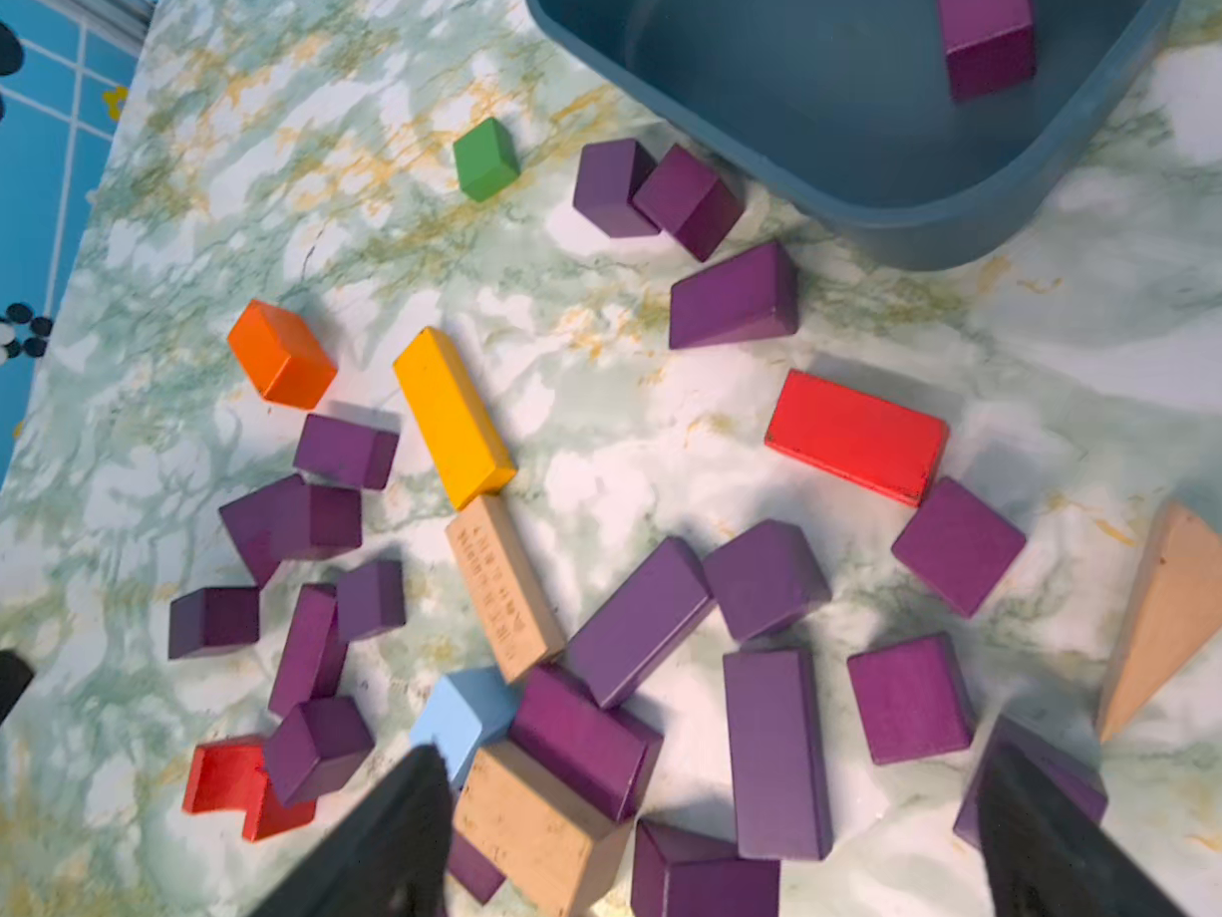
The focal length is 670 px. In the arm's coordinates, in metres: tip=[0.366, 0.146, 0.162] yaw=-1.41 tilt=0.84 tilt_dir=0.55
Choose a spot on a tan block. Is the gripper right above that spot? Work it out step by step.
Tan block: pixel (528, 822)
Where the gripper would land: (857, 698)
Gap right in the image: about -0.119 m
Gap up in the image: about -0.045 m
Image right, in the arm's axes = (cos(yaw), sin(yaw)) = (cos(-1.41), sin(-1.41)) = (0.160, -0.987)
Image up, in the arm's axes = (-sin(yaw), cos(yaw)) = (0.987, 0.160)
Move = gap right * image right + gap up * image up = -0.119 * (0.160, -0.987) + (-0.045) * (0.987, 0.160) = (-0.063, 0.110) m
Goal = tip + move = (0.366, 0.146) + (-0.063, 0.110) = (0.303, 0.256) m
Distance to move = sqrt((-0.063)^2 + 0.110^2) = 0.127 m
Lined up (within 0.02 m)? 0.127 >= 0.02, so no
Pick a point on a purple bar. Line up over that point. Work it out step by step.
Purple bar: pixel (654, 610)
Where the gripper would land: (857, 698)
Gap right in the image: about -0.077 m
Gap up in the image: about 0.024 m
Image right, in the arm's axes = (cos(yaw), sin(yaw)) = (cos(-1.41), sin(-1.41)) = (0.160, -0.987)
Image up, in the arm's axes = (-sin(yaw), cos(yaw)) = (0.987, 0.160)
Move = gap right * image right + gap up * image up = -0.077 * (0.160, -0.987) + 0.024 * (0.987, 0.160) = (0.011, 0.080) m
Goal = tip + move = (0.366, 0.146) + (0.011, 0.080) = (0.377, 0.226) m
Distance to move = sqrt(0.011^2 + 0.080^2) = 0.081 m
Lined up before moving (within 0.02 m)? 0.081 >= 0.02, so no
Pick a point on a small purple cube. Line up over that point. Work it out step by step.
Small purple cube: pixel (960, 544)
Where the gripper would land: (857, 698)
Gap right in the image: about 0.033 m
Gap up in the image: about 0.041 m
Image right, in the arm's axes = (cos(yaw), sin(yaw)) = (cos(-1.41), sin(-1.41)) = (0.160, -0.987)
Image up, in the arm's axes = (-sin(yaw), cos(yaw)) = (0.987, 0.160)
Move = gap right * image right + gap up * image up = 0.033 * (0.160, -0.987) + 0.041 * (0.987, 0.160) = (0.046, -0.026) m
Goal = tip + move = (0.366, 0.146) + (0.046, -0.026) = (0.412, 0.120) m
Distance to move = sqrt(0.046^2 + (-0.026)^2) = 0.053 m
Lined up before moving (within 0.02 m)? 0.053 >= 0.02, so no
